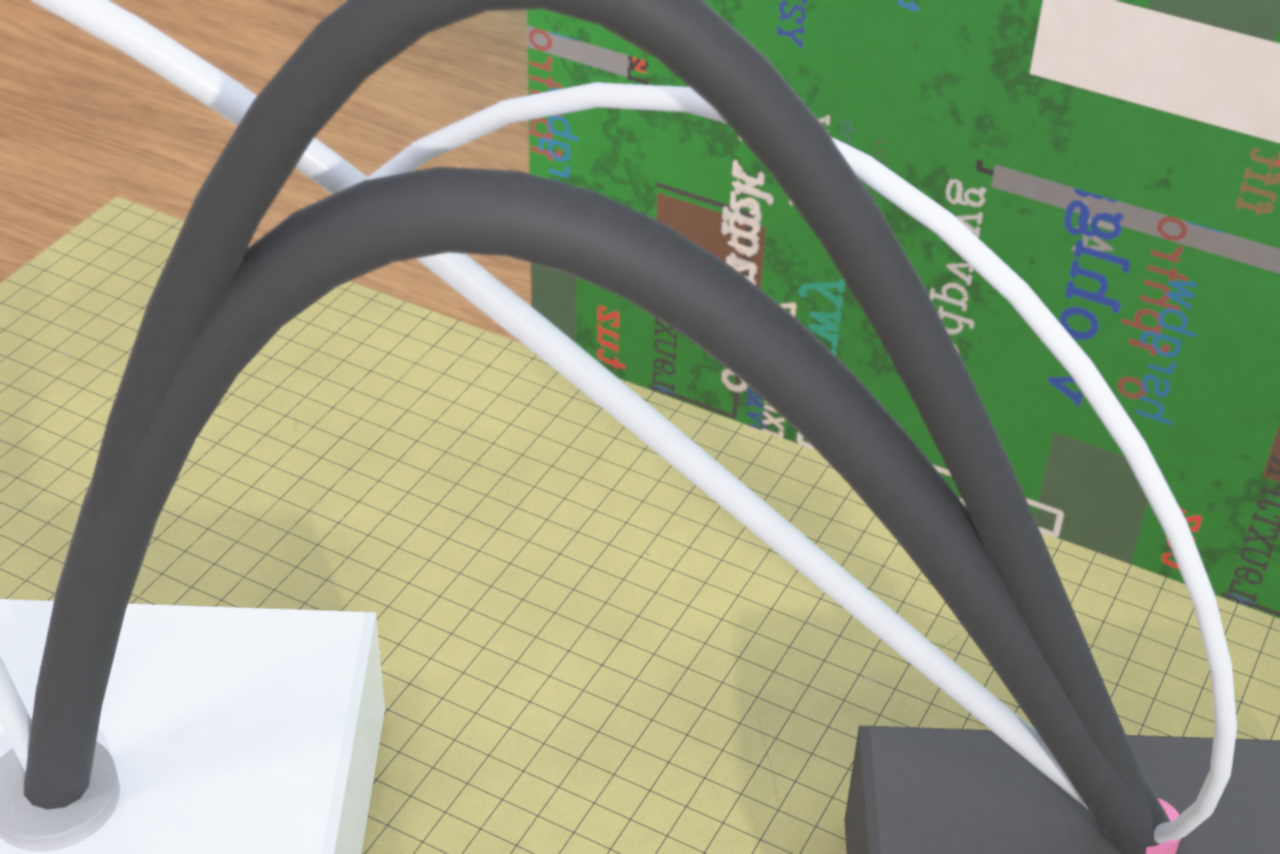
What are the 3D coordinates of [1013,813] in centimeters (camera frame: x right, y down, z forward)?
(7.5, 7.8, 38.4)

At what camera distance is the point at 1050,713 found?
1.127 ft

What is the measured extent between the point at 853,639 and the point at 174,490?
7.12 inches

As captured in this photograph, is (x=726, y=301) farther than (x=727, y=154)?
No

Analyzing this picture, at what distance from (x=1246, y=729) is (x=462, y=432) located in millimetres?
215

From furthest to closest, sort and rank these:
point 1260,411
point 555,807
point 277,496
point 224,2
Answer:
point 224,2 → point 1260,411 → point 277,496 → point 555,807

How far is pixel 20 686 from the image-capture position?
0.402m

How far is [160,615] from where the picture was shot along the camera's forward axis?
1.373 feet

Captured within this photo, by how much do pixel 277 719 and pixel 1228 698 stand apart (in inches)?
7.56

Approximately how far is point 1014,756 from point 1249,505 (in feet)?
1.453

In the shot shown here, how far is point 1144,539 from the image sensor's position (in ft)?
2.746

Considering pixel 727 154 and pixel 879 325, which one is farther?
pixel 727 154

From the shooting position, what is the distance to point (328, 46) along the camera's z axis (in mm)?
249

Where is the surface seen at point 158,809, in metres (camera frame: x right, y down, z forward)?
(-0.095, 0.076, 0.379)

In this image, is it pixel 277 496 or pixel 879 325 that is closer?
pixel 879 325

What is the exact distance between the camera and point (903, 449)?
0.303 m

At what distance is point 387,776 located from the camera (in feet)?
1.419

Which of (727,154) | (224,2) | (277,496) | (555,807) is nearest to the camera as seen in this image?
(555,807)

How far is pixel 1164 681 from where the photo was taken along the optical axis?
0.460 m

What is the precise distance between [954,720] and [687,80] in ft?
0.780

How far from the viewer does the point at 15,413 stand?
20.58 inches

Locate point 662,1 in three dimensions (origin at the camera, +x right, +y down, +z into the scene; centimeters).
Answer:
(0.3, -5.4, 24.4)

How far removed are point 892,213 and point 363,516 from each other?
0.370 metres
